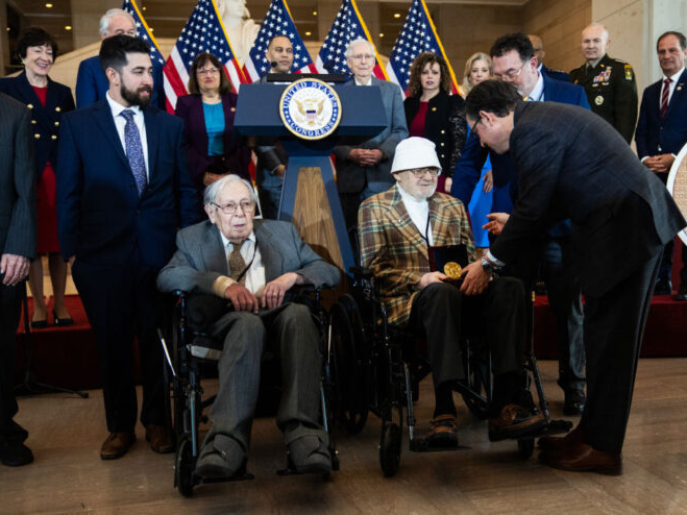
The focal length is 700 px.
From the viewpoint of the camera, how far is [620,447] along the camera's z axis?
2.52 meters

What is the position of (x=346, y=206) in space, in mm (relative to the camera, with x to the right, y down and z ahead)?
(18, -296, 4106)

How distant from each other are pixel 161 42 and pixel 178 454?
10.1 meters

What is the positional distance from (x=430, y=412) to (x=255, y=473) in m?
1.09

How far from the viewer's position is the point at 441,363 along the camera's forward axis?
8.40 feet

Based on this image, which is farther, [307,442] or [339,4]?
[339,4]

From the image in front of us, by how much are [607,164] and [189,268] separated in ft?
5.15

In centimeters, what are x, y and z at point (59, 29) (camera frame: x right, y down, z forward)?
(-663, -532, 1637)

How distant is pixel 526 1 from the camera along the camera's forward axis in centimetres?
1425

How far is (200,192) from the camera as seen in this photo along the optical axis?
13.5ft

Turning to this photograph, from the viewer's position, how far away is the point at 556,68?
12996 mm

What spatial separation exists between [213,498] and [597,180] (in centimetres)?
172

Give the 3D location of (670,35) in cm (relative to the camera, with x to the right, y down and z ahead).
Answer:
(224, -151, 480)

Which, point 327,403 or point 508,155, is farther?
point 508,155

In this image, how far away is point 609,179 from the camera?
241 centimetres

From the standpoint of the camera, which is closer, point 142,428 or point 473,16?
point 142,428

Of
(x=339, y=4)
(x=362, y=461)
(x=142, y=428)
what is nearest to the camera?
(x=362, y=461)

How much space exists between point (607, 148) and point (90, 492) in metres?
2.18

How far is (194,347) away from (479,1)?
43.6ft

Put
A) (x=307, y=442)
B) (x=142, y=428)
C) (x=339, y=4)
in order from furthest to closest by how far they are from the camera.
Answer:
(x=339, y=4)
(x=142, y=428)
(x=307, y=442)

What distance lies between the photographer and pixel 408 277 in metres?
2.95

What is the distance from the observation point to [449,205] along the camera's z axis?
3210mm

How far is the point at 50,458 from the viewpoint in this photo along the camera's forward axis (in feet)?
9.42
